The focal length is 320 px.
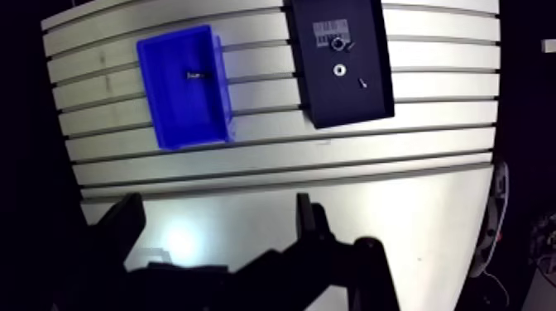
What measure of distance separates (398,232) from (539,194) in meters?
1.69

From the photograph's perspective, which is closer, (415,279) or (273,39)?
(273,39)

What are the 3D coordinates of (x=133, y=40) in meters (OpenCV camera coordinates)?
(-0.218, -0.192, 0.430)

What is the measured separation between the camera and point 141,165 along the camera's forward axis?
0.51 m

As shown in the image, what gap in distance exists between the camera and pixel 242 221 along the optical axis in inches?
21.27

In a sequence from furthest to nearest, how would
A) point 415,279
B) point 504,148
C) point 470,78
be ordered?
point 504,148 > point 415,279 > point 470,78

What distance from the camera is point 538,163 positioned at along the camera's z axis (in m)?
1.38

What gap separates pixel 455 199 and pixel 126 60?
2.048ft

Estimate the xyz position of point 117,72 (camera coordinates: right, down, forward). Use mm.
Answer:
(-252, -147, 448)

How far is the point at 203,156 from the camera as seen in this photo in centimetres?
50.4

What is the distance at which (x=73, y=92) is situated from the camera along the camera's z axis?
0.46 meters

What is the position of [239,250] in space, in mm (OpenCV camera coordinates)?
(-64, 157, 562)

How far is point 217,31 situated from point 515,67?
4.807 ft

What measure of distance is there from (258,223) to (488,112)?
0.46m

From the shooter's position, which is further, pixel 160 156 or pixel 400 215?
pixel 400 215

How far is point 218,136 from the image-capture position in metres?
0.45

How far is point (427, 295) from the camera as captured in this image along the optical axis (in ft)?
2.04

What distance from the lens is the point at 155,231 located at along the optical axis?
55.1 cm

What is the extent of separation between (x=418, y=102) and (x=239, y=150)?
0.985 feet

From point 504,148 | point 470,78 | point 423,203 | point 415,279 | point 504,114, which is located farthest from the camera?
point 504,148

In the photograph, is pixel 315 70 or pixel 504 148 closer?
pixel 315 70

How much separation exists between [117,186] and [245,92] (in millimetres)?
292

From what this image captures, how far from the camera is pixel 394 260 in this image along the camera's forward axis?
576 millimetres
